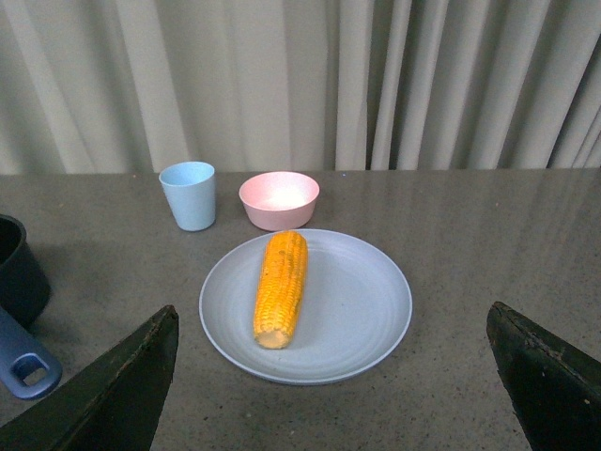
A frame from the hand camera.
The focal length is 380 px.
### Would the test x < width / 2 evaluate to true for the cup at (191, 194)?
yes

### From the camera's view, to which side is the gripper displaced from the cup at (191, 194), right or left?
right

